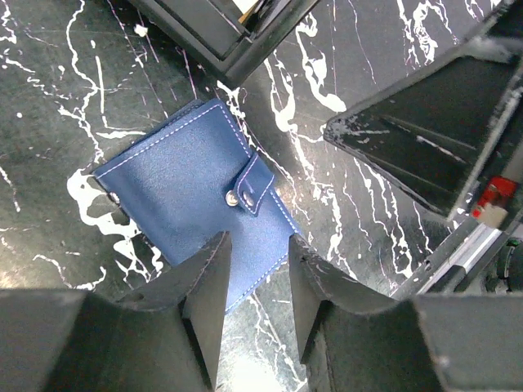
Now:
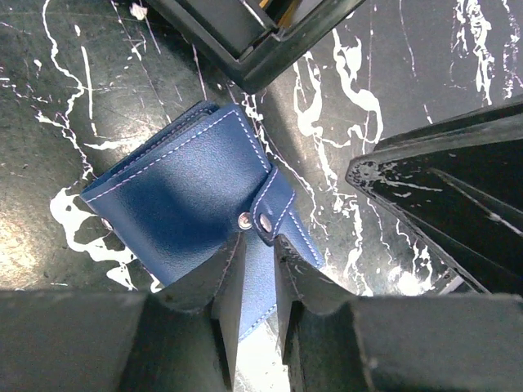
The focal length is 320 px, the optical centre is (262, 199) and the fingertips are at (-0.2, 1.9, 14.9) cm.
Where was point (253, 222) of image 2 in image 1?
[239, 199]
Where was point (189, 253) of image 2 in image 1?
[184, 226]
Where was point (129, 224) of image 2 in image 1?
[133, 197]
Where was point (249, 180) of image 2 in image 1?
[234, 163]
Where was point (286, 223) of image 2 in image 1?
[268, 202]
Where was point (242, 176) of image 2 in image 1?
[227, 159]
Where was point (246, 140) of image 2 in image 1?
[230, 130]
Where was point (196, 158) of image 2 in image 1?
[188, 142]
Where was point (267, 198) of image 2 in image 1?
[249, 179]
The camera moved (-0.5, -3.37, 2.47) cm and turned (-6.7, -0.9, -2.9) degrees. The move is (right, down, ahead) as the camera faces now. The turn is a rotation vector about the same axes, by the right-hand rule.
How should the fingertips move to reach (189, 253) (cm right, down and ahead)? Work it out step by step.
In image 1: (184, 226)
Lens distortion: small
With the camera's turn undone = (184, 226) rotated by (6.7, 0.9, 2.9) degrees = (189, 185)
Shift in y = 185 - 253 = -68 px
Pixels from centre = 185 - 199 = -14 px
Depth = (focal length × move down - pixels from centre × move ahead) / shift = (320 × (-3.37) - (-14) × 2.47) / (-68) = (-1078.4 - (-34.58)) / (-68) = -1043.82 / (-68) = 15.4 cm
Right of the camera = (x - centre x) × depth / focal length = (189 - 262) × 15.4 / 320 = -3.5 cm
Down from the camera = (y - centre y) × depth / focal length = (253 - 199) × 15.4 / 320 = 2.6 cm
Offset = (right, down, depth) - fingertips = (-3.5, 2.6, 15.4) - (-0.2, 1.9, 14.9) = (-3.3, 0.7, 0.5) cm
Between the fingers? maybe
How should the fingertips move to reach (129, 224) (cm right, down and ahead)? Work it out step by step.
In image 1: (133, 197)
Lens distortion: small
With the camera's turn undone = (133, 197) rotated by (6.7, 0.9, 2.9) degrees = (139, 153)
Shift in y = 153 - 224 = -71 px
Pixels from centre = 153 - 199 = -46 px
Depth = (focal length × move down - pixels from centre × move ahead) / shift = (320 × (-3.37) - (-46) × 2.47) / (-71) = (-1078.4 - (-113.62)) / (-71) = -964.78 / (-71) = 13.6 cm
Right of the camera = (x - centre x) × depth / focal length = (129 - 262) × 13.6 / 320 = -5.7 cm
Down from the camera = (y - centre y) × depth / focal length = (224 - 199) × 13.6 / 320 = 1.1 cm
Offset = (right, down, depth) - fingertips = (-5.7, 1.1, 13.6) - (-0.2, 1.9, 14.9) = (-5.5, -0.8, -1.3) cm
Between the fingers? no
